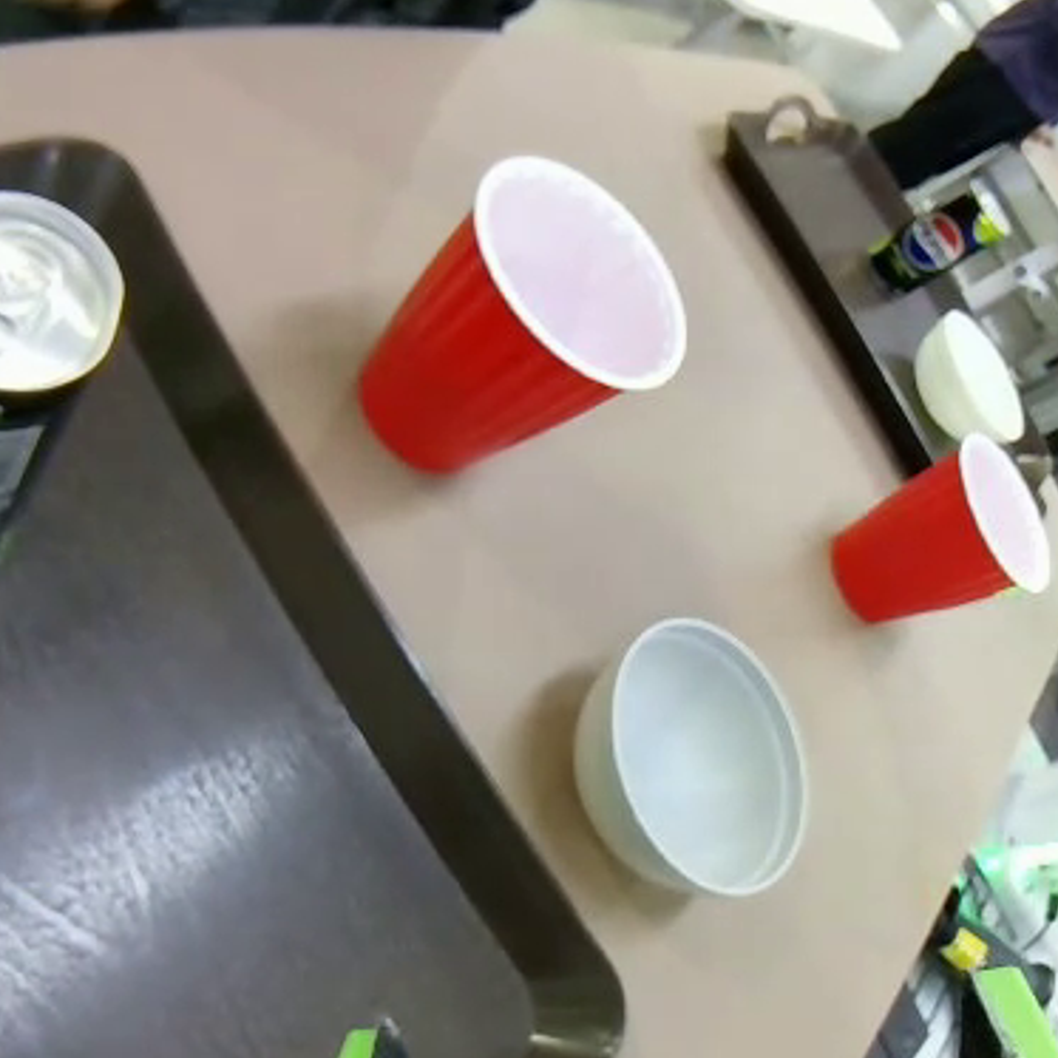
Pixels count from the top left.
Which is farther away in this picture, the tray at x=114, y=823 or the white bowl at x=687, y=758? That would be the white bowl.
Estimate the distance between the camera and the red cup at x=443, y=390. 0.358 m from the camera.
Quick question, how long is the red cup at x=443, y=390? 0.119 m.
